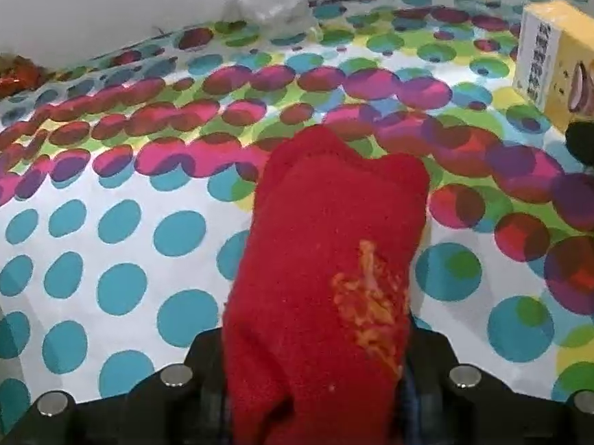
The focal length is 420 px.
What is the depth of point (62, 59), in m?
0.31
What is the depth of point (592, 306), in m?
0.12
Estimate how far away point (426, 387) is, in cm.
7.7
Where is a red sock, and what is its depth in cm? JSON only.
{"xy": [317, 326], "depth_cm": 7.9}
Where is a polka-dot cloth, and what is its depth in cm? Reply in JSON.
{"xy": [88, 206], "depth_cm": 18.9}
